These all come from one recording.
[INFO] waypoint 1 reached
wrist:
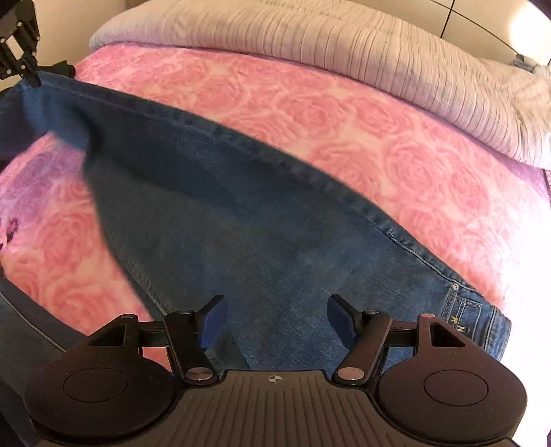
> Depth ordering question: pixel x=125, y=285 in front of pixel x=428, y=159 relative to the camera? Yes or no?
Yes.
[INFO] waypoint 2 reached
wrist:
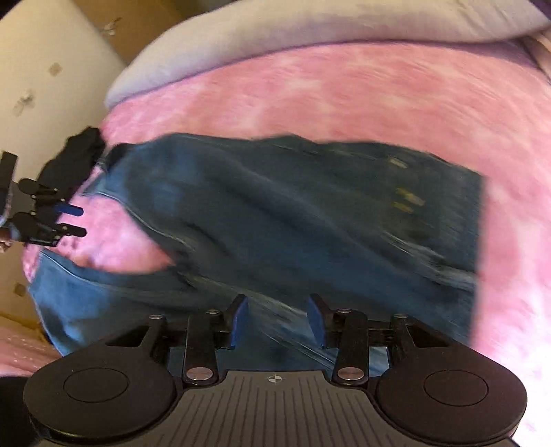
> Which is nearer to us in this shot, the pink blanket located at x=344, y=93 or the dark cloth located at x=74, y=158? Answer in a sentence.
That would be the pink blanket.
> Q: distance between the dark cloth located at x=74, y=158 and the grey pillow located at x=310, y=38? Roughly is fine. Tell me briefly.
Close to 31in.
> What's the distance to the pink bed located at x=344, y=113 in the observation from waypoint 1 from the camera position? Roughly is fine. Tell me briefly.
Depth: 17in.
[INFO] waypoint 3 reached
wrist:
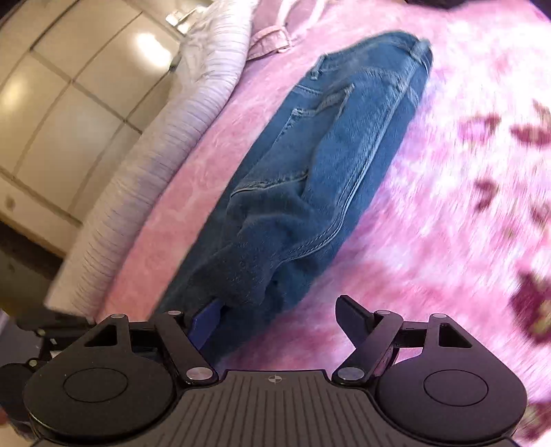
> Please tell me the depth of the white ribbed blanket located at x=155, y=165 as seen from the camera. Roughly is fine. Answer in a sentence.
That's 24in.
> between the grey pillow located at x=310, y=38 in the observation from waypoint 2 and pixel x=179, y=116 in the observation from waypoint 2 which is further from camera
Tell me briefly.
Probably pixel x=179, y=116 in the observation from waypoint 2.
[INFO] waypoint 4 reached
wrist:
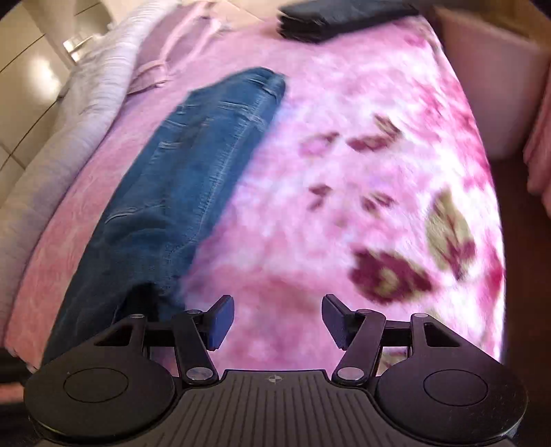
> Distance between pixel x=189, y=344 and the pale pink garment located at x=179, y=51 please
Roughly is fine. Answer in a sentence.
I get 36in.
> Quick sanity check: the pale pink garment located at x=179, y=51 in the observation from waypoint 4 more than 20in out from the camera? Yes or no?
Yes.
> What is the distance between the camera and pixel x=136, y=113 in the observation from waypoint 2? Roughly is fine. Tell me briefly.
Roughly 28in.
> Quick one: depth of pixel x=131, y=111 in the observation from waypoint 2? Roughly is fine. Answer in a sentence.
It's roughly 30in from the lens.
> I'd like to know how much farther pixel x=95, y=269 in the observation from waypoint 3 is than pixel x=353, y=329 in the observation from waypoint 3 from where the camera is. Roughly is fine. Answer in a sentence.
Depth difference is 18in.
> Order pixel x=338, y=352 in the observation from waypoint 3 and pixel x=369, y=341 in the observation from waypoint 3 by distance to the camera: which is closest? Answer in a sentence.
Pretty sure it's pixel x=369, y=341 in the observation from waypoint 3.
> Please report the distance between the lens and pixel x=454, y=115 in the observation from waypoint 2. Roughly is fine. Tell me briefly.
11in, roughly.
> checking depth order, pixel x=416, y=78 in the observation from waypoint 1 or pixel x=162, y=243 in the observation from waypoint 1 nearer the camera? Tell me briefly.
Pixel x=162, y=243 in the observation from waypoint 1.
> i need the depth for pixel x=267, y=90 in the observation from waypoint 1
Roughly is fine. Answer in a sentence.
The depth is 18in.
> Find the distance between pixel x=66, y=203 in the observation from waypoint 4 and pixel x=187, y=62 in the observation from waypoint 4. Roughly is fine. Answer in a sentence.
The distance is about 24in.
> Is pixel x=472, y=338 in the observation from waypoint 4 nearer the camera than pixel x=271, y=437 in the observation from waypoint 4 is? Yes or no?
No.
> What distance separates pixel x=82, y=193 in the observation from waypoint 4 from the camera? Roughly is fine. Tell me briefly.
About 20in from the camera.
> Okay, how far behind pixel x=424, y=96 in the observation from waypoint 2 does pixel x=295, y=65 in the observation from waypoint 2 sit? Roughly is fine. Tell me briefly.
Looks like 7in.
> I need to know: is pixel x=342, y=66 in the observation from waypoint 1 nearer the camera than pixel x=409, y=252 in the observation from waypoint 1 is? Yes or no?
No.
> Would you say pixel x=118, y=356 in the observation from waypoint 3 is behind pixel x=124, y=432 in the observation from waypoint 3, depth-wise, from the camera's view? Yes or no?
Yes.
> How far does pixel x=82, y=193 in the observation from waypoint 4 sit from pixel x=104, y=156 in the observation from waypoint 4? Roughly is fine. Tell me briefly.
5in
